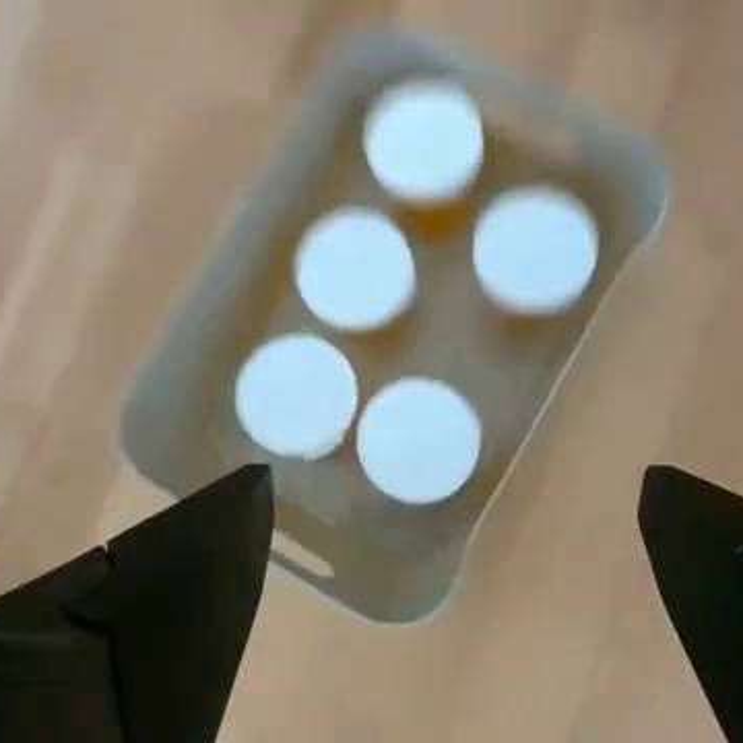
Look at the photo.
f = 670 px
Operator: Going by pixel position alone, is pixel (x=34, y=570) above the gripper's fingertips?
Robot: no
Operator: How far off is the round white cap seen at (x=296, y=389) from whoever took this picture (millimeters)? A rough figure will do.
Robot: 245 mm
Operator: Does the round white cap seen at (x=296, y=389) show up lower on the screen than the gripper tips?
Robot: no
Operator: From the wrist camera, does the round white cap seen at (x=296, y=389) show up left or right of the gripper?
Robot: left
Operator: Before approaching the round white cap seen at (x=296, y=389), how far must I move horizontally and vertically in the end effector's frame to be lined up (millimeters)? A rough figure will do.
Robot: left: 39 mm / down: 32 mm
